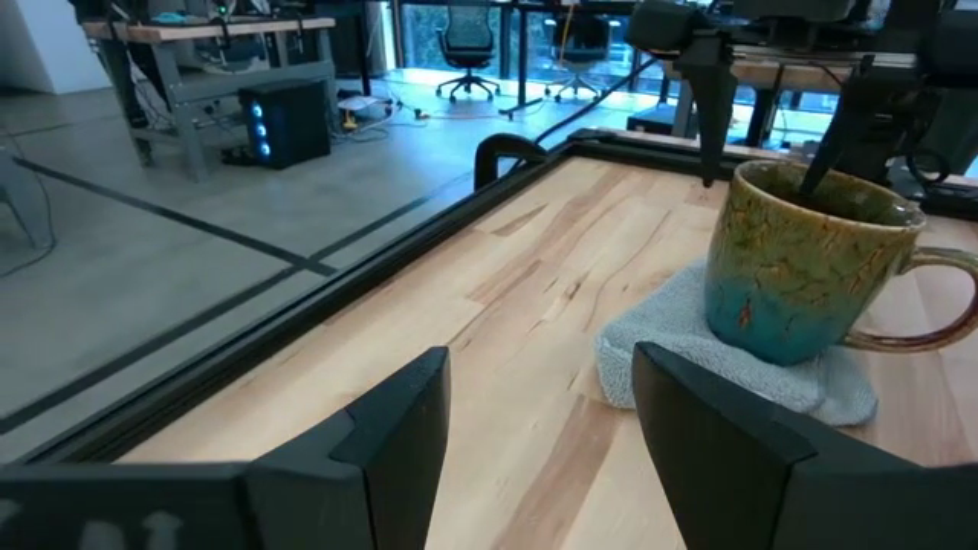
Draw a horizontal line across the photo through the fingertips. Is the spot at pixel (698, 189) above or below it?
above
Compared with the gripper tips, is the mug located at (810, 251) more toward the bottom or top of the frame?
top
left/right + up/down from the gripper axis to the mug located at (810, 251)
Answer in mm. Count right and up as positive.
+161, -21
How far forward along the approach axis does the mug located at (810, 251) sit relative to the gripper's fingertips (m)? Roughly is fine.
0.16
